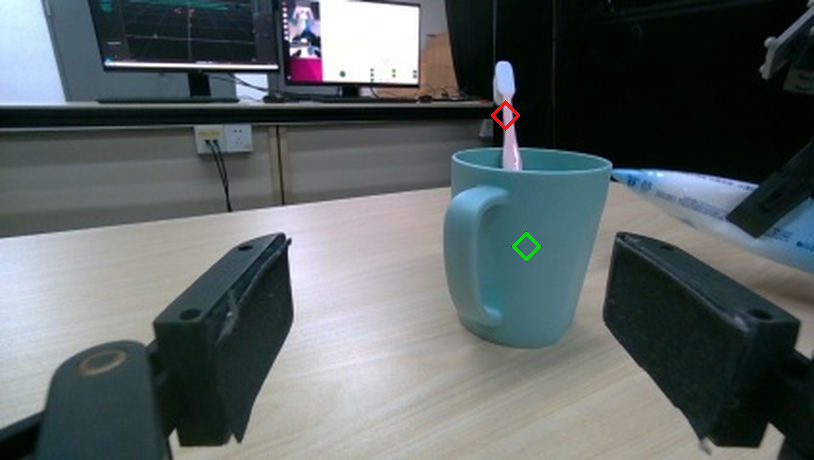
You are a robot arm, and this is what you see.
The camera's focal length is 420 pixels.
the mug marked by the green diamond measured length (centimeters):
12.4
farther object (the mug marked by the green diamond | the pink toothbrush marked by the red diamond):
pink toothbrush
